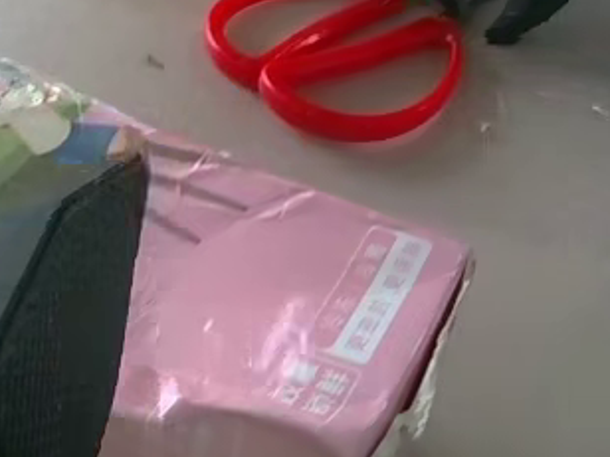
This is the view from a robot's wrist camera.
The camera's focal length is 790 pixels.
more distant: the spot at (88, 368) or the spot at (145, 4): the spot at (145, 4)
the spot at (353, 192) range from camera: 8.7 inches
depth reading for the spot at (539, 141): 9.5 inches
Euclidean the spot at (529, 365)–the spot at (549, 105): 4.0 inches
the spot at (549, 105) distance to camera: 9.9 inches
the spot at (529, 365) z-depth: 7.4 inches
